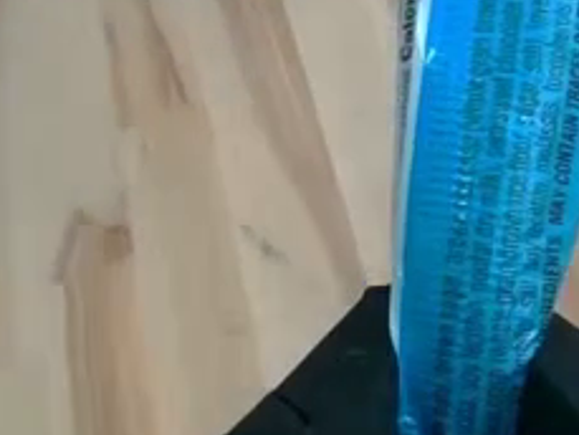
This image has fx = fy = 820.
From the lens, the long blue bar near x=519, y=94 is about 7.7 centimetres away.
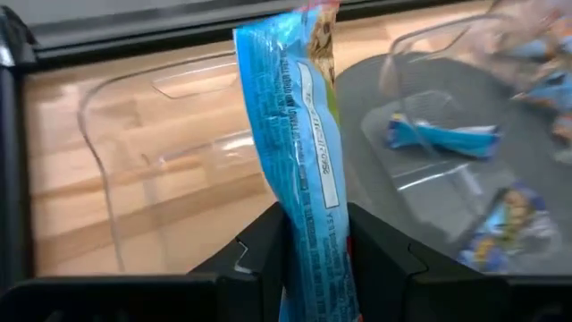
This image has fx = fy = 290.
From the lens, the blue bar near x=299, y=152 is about 8.7 centimetres away.
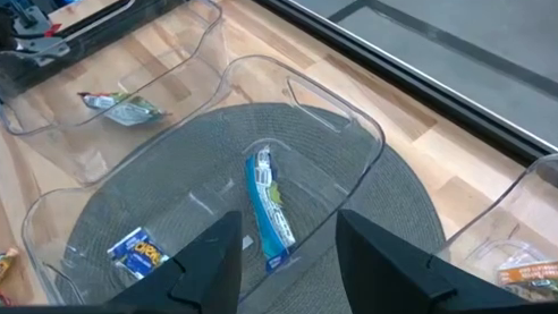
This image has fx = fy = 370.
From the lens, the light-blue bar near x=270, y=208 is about 33.9 centimetres away.
